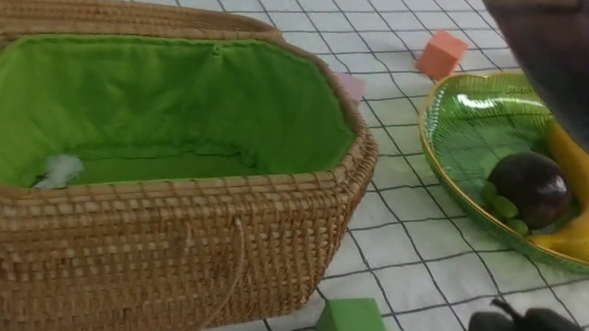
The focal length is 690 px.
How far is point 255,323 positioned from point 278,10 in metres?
0.433

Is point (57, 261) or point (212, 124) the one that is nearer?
point (57, 261)

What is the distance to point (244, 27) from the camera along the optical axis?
0.588m

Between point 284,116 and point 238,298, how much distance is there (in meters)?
0.137

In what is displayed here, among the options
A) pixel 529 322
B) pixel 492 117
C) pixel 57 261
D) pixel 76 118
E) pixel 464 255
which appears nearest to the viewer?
pixel 529 322

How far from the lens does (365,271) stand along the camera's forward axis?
530 millimetres

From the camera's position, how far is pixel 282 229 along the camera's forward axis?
0.391m

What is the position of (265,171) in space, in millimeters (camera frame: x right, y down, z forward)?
(-22, 5, 516)

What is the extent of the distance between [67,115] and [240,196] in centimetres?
17.0

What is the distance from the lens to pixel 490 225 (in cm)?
56.3

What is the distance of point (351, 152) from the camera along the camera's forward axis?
16.58 inches

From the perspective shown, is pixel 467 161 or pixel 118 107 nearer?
pixel 118 107

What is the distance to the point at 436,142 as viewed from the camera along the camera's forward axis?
0.662 metres

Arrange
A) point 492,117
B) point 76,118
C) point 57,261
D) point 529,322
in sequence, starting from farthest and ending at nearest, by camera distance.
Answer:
point 492,117
point 76,118
point 57,261
point 529,322

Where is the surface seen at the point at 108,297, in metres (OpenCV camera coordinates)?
(-0.103, 0.073, 0.374)

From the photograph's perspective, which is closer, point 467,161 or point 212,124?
point 212,124

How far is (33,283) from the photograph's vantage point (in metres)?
0.346

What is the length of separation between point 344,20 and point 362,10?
0.042 metres

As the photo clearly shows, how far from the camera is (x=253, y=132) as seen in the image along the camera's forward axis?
51.3cm

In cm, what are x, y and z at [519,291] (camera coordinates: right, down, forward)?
(17.7, 10.0, 55.7)

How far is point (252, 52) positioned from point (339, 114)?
0.082 meters

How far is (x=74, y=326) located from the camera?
1.260 ft

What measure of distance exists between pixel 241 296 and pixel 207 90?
15.6 centimetres
